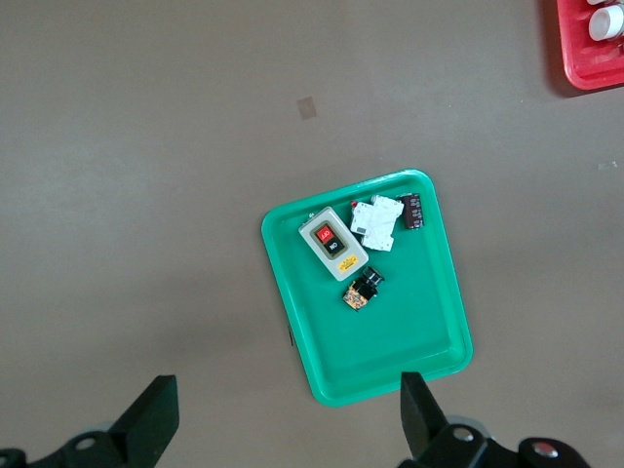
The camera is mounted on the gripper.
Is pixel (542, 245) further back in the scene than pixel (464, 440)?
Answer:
yes
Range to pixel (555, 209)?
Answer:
59.1 centimeters
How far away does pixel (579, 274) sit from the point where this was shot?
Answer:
60.7 centimeters
